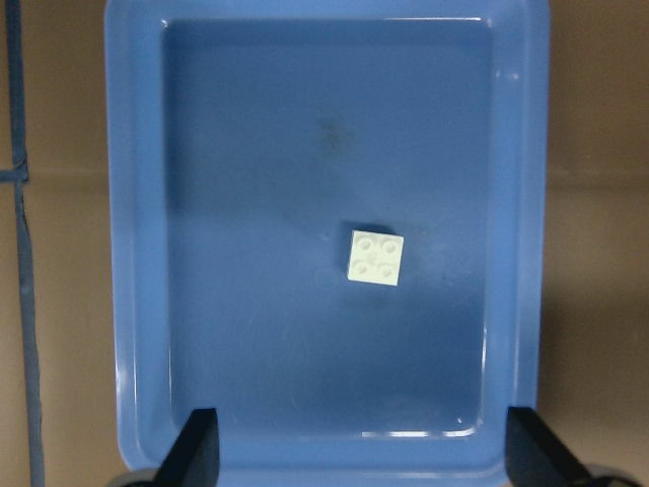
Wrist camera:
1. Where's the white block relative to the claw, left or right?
Right.
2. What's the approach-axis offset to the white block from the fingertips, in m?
About 0.144 meters.
